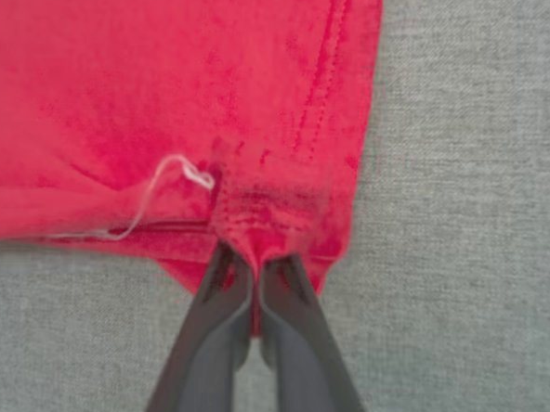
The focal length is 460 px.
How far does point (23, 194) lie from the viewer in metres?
0.152

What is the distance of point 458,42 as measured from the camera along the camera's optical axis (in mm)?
135

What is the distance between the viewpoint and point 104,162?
0.495 feet

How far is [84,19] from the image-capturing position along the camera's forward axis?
156 mm

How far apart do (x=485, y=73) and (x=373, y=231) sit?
0.180 ft

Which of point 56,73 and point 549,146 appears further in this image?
point 56,73

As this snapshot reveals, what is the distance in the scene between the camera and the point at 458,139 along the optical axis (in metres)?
0.132

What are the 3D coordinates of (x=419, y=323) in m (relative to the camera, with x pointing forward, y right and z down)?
(0.130, 0.039, 0.032)

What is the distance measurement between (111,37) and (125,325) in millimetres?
99

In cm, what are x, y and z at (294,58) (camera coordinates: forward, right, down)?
(13.9, 0.6, -4.5)

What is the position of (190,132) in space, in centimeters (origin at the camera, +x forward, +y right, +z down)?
(14.5, -2.7, -2.4)

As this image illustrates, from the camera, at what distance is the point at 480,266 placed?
0.422ft

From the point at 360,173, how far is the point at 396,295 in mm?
36

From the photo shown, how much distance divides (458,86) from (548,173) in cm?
3.4

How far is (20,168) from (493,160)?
0.503 ft

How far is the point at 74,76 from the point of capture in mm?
156

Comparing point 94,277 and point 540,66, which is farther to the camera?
point 94,277

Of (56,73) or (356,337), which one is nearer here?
(356,337)

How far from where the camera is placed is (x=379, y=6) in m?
0.137

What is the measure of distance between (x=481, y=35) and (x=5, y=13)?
0.169 meters

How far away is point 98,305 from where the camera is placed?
0.491 feet
